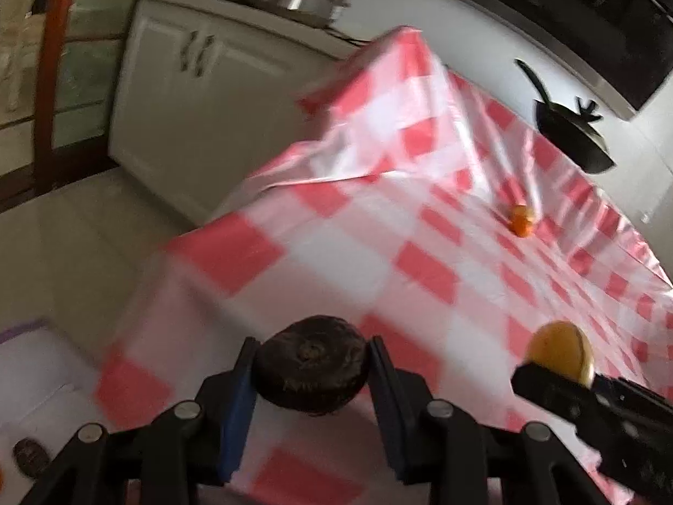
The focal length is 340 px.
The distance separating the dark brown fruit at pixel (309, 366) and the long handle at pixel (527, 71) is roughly 79 cm.
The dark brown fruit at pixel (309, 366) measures 4 cm across.
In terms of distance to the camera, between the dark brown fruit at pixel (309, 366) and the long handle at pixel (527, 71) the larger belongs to the long handle.
